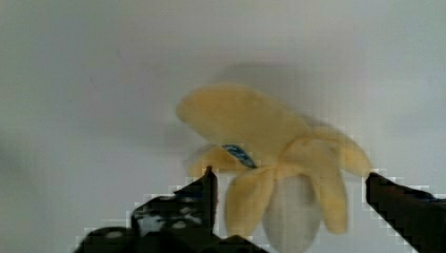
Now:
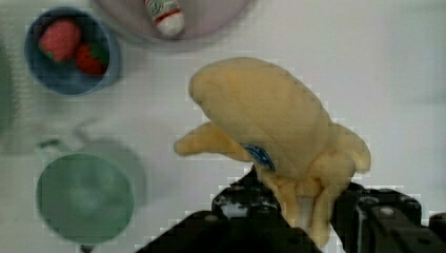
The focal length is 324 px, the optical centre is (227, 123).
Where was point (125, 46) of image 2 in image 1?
out of view
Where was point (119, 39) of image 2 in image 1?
out of view
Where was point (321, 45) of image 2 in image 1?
out of view
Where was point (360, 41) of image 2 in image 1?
out of view
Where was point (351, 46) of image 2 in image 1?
out of view
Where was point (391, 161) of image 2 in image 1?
out of view
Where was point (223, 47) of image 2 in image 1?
out of view
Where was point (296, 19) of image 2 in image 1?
out of view
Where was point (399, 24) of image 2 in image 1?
out of view
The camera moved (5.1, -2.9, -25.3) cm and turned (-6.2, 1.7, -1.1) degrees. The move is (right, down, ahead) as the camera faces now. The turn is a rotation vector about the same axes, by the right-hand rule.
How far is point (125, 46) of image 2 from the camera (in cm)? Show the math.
In image 1: out of view, so can't triangulate
Depth by eye ~ 45.7 cm
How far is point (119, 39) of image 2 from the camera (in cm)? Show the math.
In image 1: out of view, so can't triangulate
Depth by eye ~ 45.7 cm
